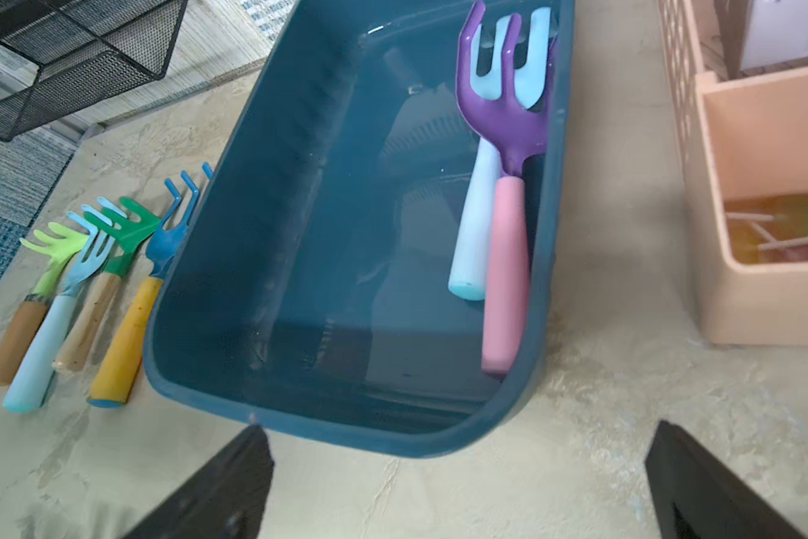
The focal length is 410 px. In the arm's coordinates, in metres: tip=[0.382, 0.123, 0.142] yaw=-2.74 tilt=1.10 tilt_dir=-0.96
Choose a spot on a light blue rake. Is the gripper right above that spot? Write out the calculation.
Light blue rake: at (475, 224)
Where the gripper would land: (564, 492)
Offset right in the picture ≈ -0.030 m
Offset up in the picture ≈ 0.128 m
Picture right, in the arm's axes = (cos(yaw), sin(yaw)) = (cos(-2.74), sin(-2.74)) = (-0.920, -0.391)
Picture up, in the arm's axes = (-sin(yaw), cos(yaw)) = (0.391, -0.920)
Move = offset right × picture right + offset up × picture up = -0.030 × (-0.920, -0.391) + 0.128 × (0.391, -0.920) = (0.078, -0.106) m
New position = tip + move = (0.382, 0.123) + (0.078, -0.106) = (0.460, 0.017) m
Length of the move = √(0.078² + (-0.106)²) = 0.132 m
Lined up (within 0.02 m)? 0.132 ≥ 0.02, so no
